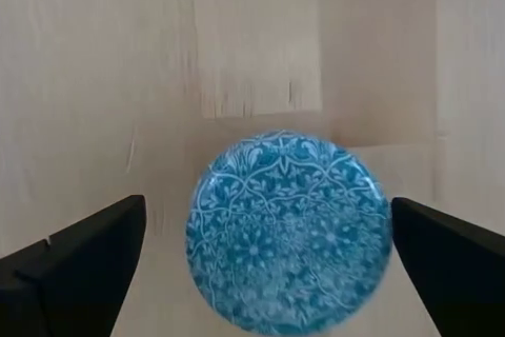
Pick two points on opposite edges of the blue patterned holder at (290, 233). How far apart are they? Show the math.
Physical size ≈ 5.8 cm
Edge pixels: (191, 211), (387, 260)
Size in pixels = √((387 - 191)² + (260 - 211)²) = 202 px
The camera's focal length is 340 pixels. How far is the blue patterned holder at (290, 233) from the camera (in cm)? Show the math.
Depth = focal length · physical size / size in pixels = 340 · 5.8 / 202 = 9.8 cm
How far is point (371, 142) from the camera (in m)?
0.138
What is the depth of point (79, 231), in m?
0.079
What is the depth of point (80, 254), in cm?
7.1
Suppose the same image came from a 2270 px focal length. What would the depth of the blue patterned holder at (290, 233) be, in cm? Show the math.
Depth = focal length · physical size / size in pixels = 2270 · 5.8 / 202 = 65.2 cm
